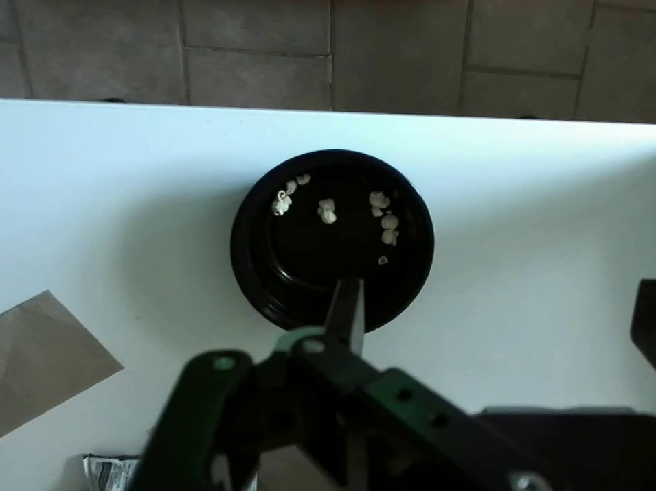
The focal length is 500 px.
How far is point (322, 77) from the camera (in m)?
1.11
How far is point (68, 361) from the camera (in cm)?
49.2
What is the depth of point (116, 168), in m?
0.44
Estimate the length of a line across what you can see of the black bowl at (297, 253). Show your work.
True size ≈ 17.6 cm
Edges: (231, 237), (433, 242)
Size in the image = sqrt((433 - 231)^2 + (242 - 237)^2) = 202 px
